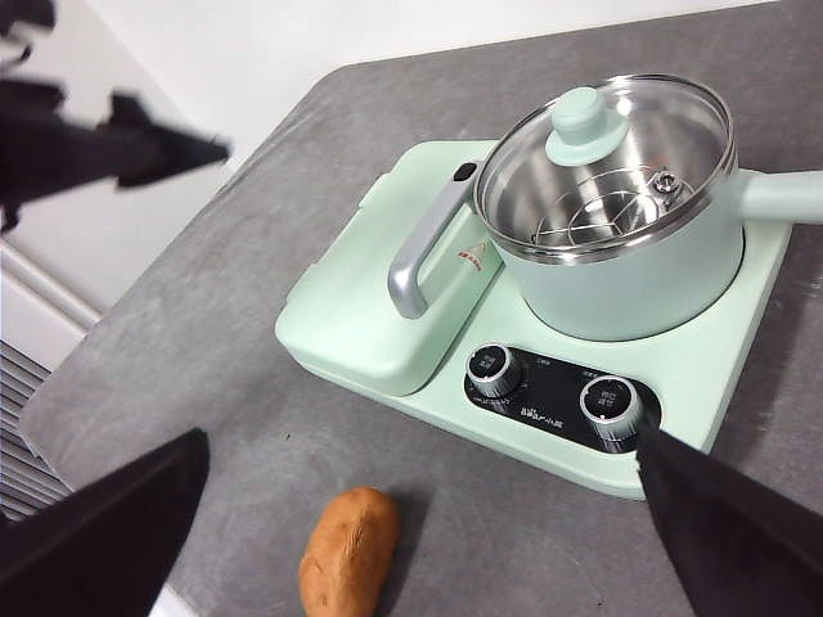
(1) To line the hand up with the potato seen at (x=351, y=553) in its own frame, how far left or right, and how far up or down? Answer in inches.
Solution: 1.8 inches left / 8.6 inches down
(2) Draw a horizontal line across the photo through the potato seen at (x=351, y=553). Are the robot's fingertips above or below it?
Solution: Above
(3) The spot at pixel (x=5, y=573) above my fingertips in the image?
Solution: No
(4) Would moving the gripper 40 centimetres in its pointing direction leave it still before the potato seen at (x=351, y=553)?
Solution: No
